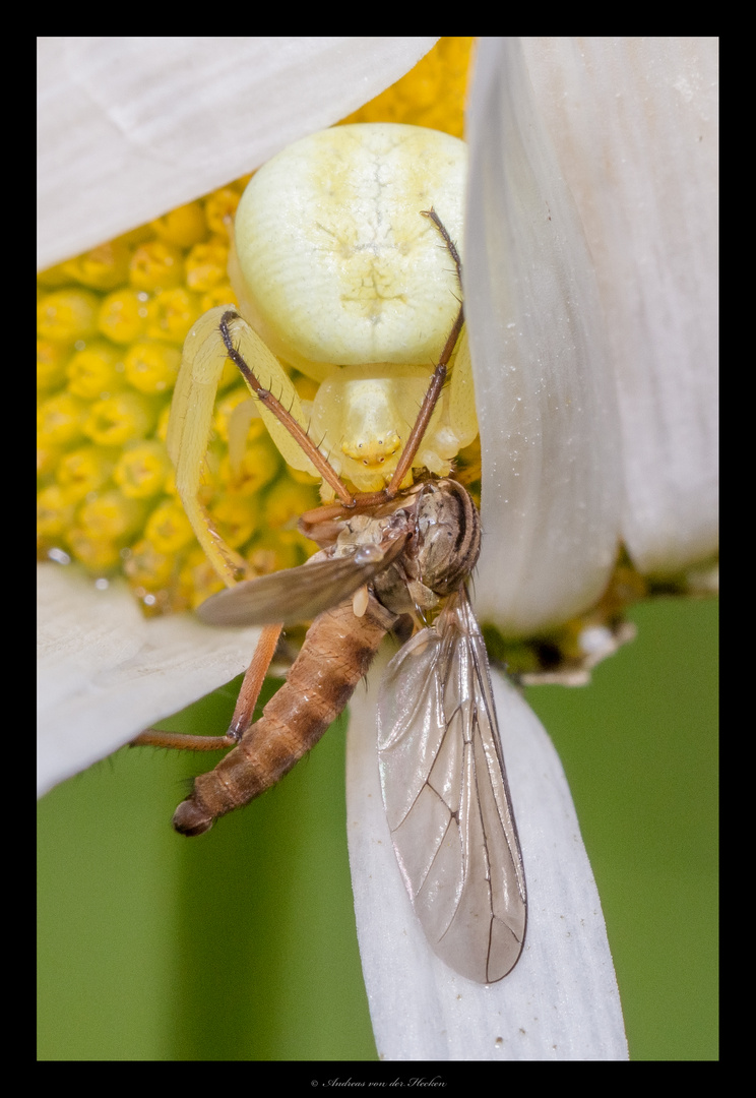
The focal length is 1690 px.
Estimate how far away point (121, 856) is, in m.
0.035
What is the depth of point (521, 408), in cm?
3.5
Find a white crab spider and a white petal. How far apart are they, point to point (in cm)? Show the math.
White crab spider: at (339, 307), depth ≈ 3.7 cm
White petal: at (536, 368), depth ≈ 3.4 cm
Offset across the image ≈ 0.4 cm
Depth offset = 3.7 - 3.4 = 0.3 cm
Straight-line distance = √(offset across the image² + depth offset²) = √(0.4² + 0.3²) = 0.5 cm
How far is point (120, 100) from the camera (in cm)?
3.6
